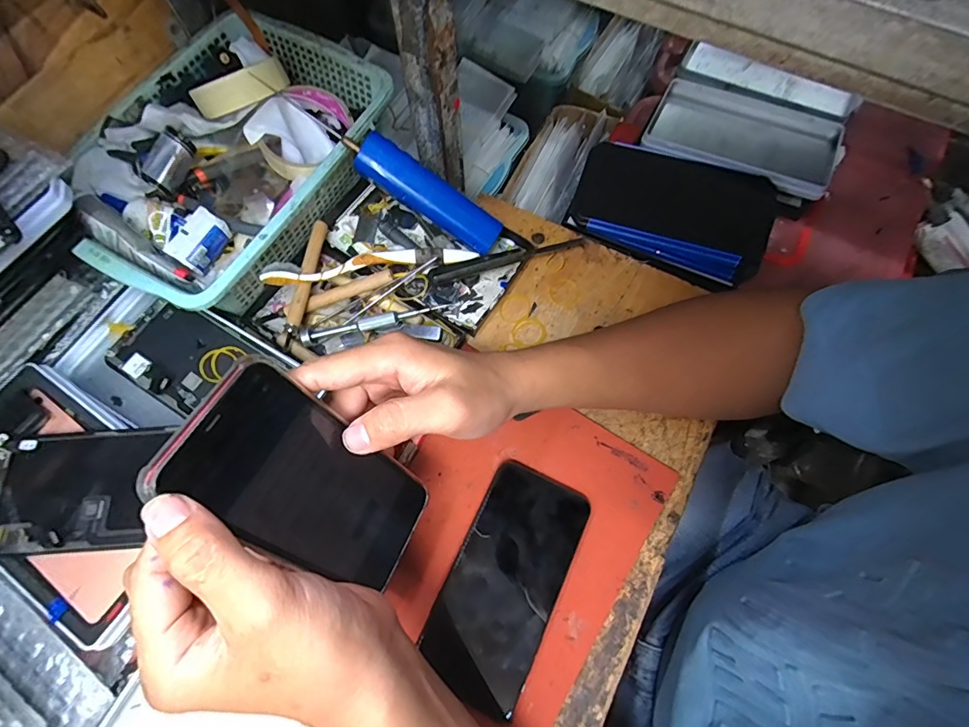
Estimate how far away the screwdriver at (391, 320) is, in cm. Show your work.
Edge pixels: (300, 339), (462, 305)
Physical size across the line of sight ≈ 14.1 cm
Size in pixels = √((462 − 300)² + (339 − 305)²) = 166 px
Focal length ≈ 450 px
Distance = focal length × physical size ÷ size in pixels = 450 × 14.1 ÷ 166 = 38.2 cm
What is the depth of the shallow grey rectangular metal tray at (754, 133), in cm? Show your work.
Edge pixels: (658, 108), (836, 166)
Physical size across the line of sight ≈ 19.4 cm
Size in pixels = √((836 − 658)² + (166 − 108)²) = 187 px
Distance = focal length × physical size ÷ size in pixels = 450 × 19.4 ÷ 187 = 46.7 cm
